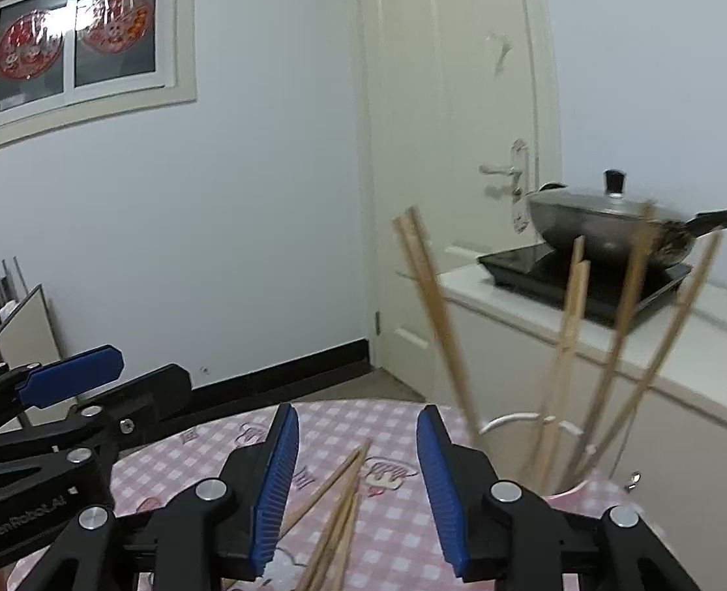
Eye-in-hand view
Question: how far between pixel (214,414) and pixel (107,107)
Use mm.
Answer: 1321

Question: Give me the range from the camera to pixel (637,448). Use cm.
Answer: 37.1

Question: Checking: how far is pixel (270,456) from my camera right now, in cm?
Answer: 8.7

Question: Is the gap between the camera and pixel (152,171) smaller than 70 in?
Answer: Yes.

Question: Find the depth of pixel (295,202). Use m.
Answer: 1.612

